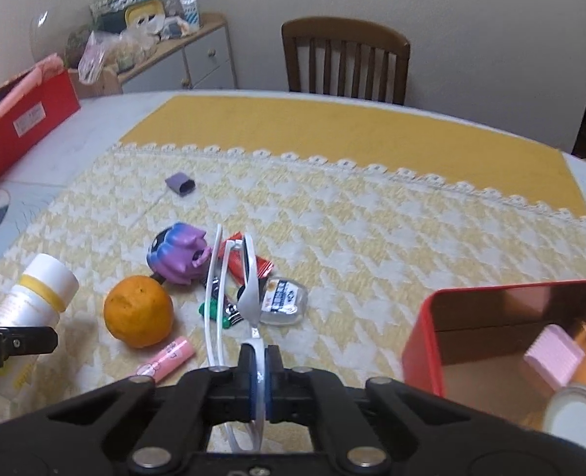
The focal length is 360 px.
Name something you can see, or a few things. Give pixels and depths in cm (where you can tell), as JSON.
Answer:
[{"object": "long red box", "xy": [24, 125], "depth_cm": 53.9}, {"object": "round clear case", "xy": [283, 301]}, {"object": "tin", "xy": [425, 355], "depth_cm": 18.9}, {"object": "white round lid", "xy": [579, 423]}, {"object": "pink block", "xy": [554, 357], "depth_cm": 21.5}, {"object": "red packet", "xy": [264, 267]}]

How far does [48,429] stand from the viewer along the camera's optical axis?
0.168ft

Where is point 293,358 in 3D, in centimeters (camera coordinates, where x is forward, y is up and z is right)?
(24.9, -8.5, 0.1)

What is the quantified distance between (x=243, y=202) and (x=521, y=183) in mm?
339

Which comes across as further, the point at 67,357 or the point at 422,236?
the point at 422,236

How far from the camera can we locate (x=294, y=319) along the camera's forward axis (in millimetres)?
265

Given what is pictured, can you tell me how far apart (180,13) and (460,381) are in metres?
1.192

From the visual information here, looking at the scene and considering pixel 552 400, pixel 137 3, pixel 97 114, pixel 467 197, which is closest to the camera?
pixel 552 400

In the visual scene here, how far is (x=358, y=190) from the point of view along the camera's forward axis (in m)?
0.382

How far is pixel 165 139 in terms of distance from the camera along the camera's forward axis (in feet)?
1.631

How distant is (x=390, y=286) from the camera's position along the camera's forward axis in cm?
29.1

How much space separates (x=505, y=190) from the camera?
376mm

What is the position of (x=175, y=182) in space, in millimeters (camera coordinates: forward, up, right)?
(395, 64, -132)

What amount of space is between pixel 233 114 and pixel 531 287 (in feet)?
1.538

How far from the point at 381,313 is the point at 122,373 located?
20.6cm

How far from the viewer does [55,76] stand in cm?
58.0

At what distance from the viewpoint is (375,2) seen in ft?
3.100

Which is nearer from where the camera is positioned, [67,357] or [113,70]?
[67,357]
